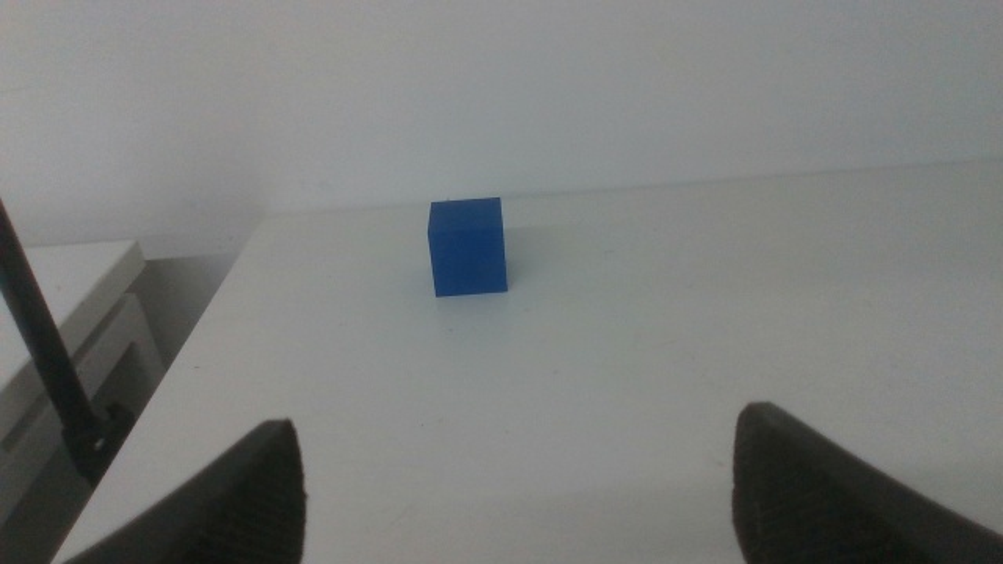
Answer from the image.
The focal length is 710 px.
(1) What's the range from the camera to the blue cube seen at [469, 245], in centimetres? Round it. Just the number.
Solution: 47
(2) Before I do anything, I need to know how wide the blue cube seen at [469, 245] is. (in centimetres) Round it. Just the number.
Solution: 5
